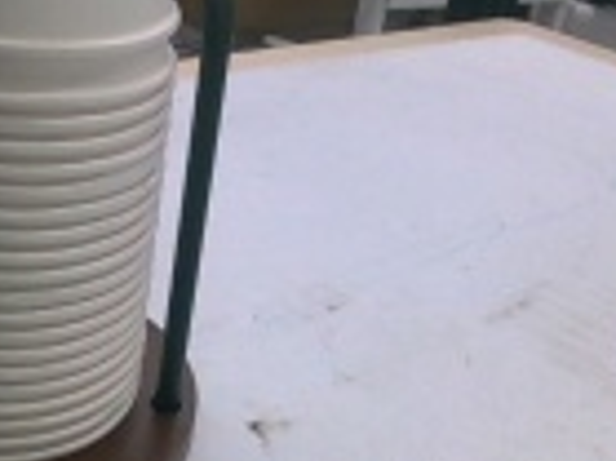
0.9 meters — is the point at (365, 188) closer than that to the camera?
Yes
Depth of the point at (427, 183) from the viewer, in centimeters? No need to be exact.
46
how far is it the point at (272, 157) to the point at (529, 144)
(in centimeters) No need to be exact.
15
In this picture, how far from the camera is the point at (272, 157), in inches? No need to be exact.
18
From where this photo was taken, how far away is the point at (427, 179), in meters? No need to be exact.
0.46
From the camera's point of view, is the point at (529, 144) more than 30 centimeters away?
Yes
